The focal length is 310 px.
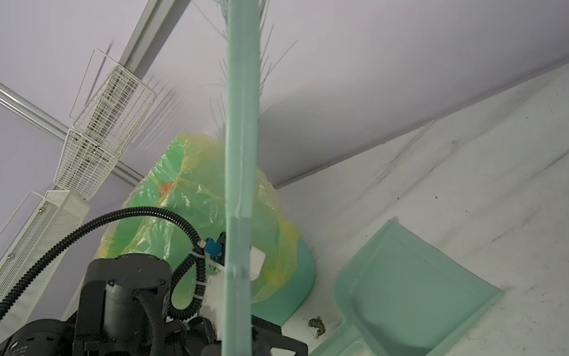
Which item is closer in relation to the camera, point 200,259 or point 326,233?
point 200,259

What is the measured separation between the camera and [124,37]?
1.599 feet

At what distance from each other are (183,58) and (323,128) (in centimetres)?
27.0

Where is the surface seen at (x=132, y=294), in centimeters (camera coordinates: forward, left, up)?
(21.1, 11.2, -8.0)

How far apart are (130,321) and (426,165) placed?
404 mm

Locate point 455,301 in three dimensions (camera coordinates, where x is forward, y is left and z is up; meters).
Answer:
(0.342, -0.167, -0.117)

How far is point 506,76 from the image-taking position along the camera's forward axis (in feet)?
1.483

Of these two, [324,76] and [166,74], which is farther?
[166,74]

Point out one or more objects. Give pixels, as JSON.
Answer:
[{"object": "mint brush", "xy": [241, 108]}]

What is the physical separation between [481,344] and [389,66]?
0.327 m

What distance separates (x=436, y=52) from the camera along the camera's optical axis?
1.450 feet

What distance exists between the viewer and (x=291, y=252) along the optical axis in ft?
1.425

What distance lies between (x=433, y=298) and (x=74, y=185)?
2.191ft

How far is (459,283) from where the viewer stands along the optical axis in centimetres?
34.9

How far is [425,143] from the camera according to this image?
0.476m

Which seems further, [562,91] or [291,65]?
[291,65]

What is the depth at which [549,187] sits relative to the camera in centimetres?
34.4

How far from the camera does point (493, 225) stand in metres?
0.358
